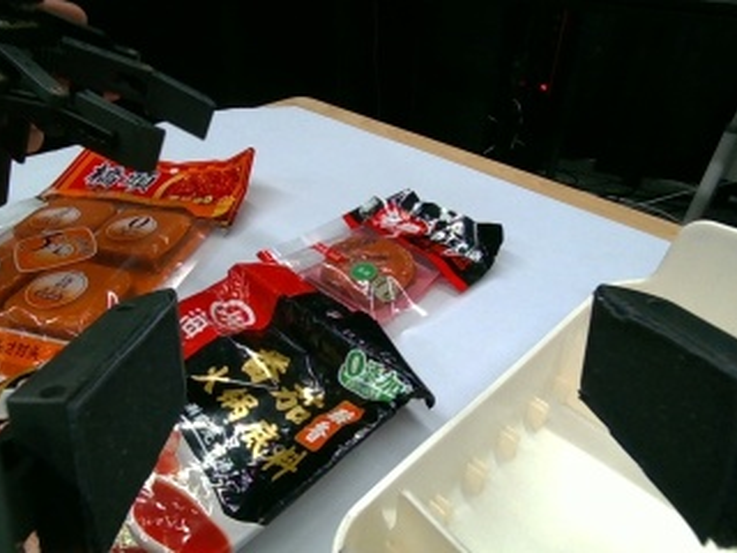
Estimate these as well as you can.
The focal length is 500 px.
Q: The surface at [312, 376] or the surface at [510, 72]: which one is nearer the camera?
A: The surface at [312, 376]
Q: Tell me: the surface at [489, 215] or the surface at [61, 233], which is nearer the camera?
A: The surface at [61, 233]
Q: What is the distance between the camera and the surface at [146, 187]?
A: 0.440 m
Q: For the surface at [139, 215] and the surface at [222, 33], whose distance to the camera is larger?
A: The surface at [222, 33]
